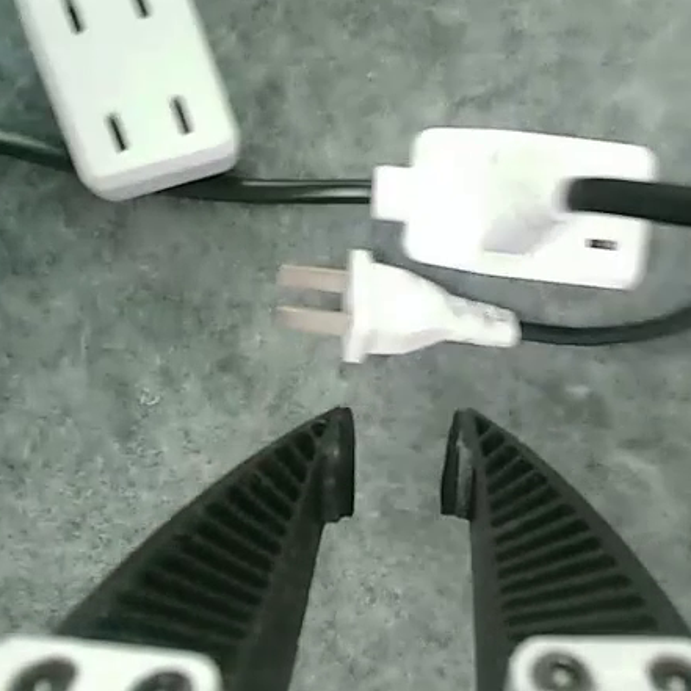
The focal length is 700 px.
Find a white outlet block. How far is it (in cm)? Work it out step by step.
Pixel: (132, 61)
Edge pixels: (42, 83), (201, 26)
Apparent size = √((201 − 42)² + (83 − 26)²) = 169 px
Real size ≈ 3.0 cm
Distance = focal length × real size ÷ apparent size = 700 × 3.0 ÷ 169 = 12.4 cm
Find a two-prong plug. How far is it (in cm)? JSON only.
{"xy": [405, 315], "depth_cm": 14.7}
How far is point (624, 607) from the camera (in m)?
0.09
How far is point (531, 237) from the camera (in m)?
0.13
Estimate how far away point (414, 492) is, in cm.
17.1
